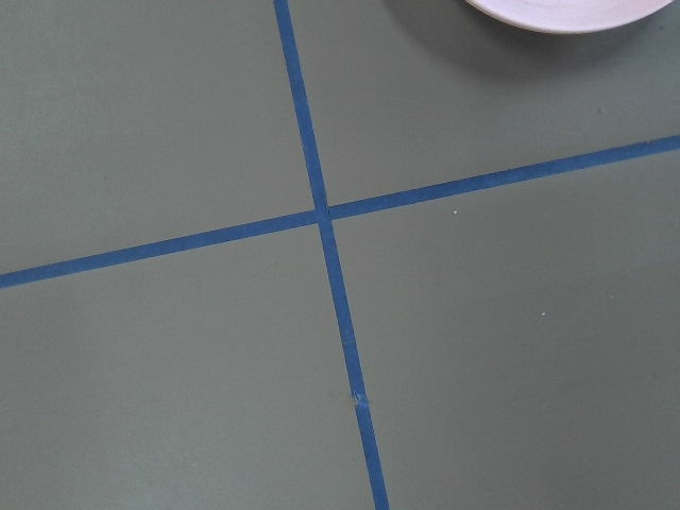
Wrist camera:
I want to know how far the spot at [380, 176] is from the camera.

35.3 cm

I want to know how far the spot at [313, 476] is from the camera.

35.9 cm

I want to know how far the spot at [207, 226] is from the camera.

35.8 cm

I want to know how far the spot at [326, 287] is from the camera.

35.6 cm

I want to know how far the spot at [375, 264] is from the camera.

35.5 cm

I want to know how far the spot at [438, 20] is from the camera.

35.0 cm

